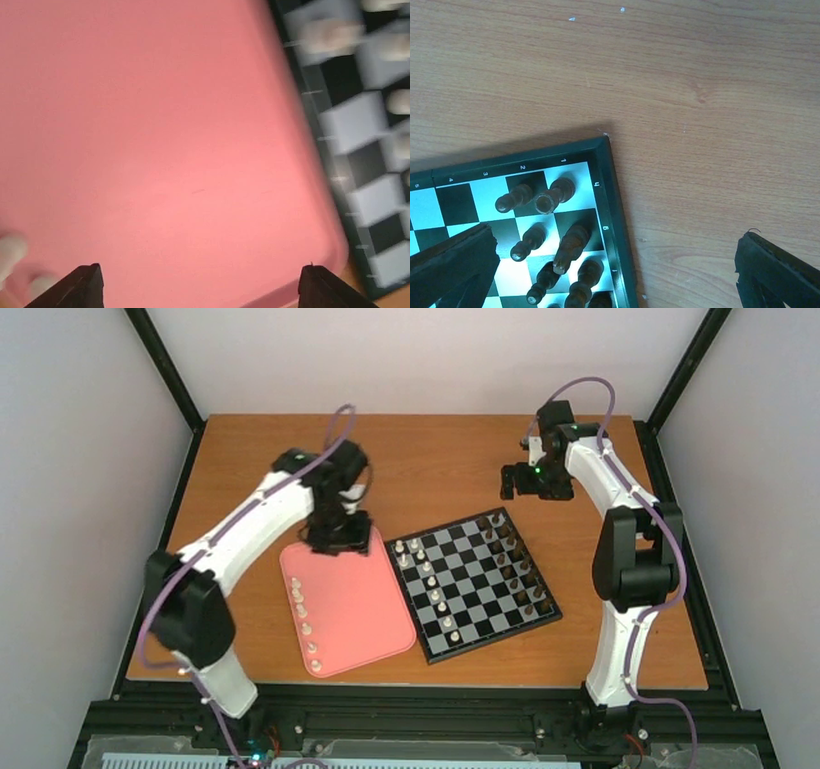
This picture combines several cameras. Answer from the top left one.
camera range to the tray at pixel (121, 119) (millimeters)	213
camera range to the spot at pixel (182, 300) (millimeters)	267
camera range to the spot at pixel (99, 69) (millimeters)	202
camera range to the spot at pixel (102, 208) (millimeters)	231
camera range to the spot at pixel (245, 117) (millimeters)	225
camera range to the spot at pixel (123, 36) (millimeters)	198
